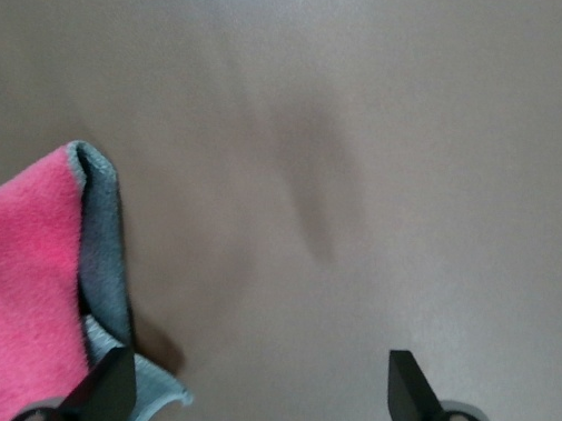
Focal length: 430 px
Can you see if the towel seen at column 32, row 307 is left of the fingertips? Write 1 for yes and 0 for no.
1
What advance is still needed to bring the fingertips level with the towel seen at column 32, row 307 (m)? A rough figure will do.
0.01
